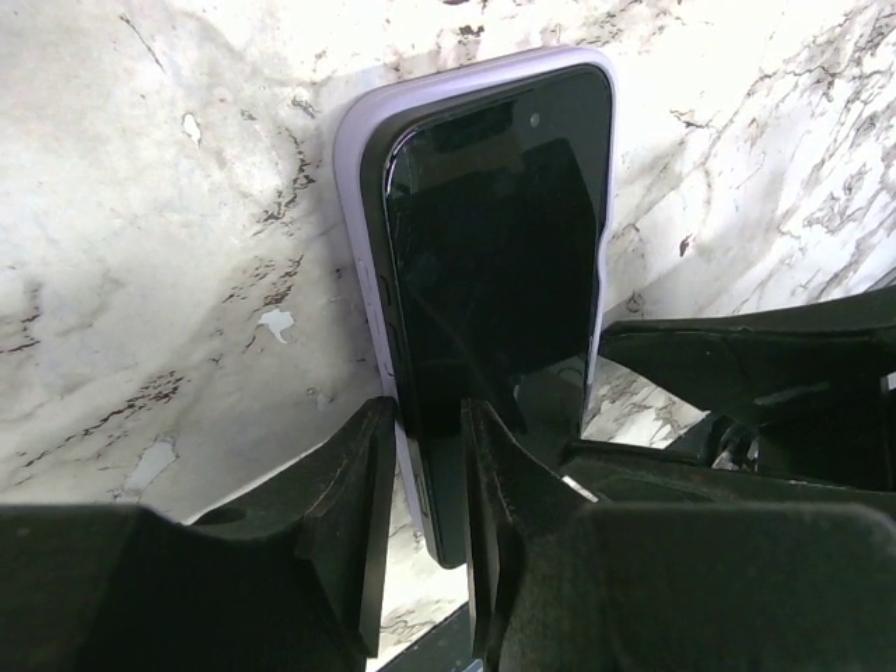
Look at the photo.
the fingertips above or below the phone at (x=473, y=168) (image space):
below
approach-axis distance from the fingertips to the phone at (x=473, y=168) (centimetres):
2.1
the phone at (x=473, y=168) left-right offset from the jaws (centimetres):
1.1 to the right
